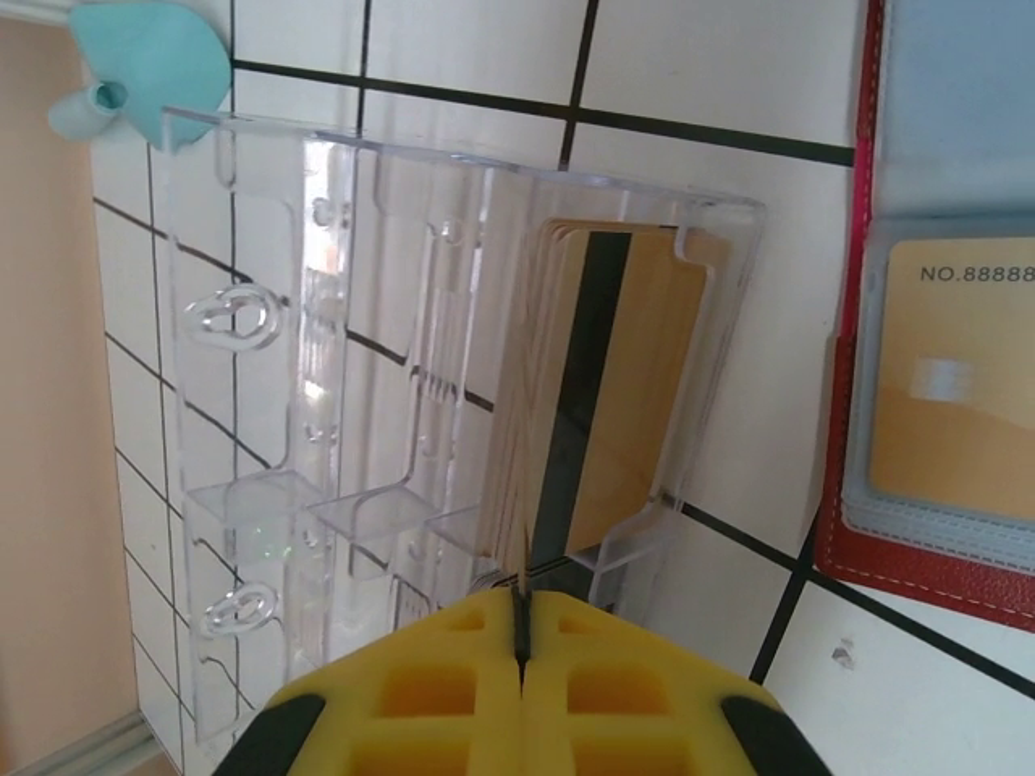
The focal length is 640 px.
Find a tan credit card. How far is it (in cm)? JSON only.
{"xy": [954, 404], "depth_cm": 12.7}
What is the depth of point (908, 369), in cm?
13.2
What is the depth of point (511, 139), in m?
0.200
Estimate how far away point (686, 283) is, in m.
0.154
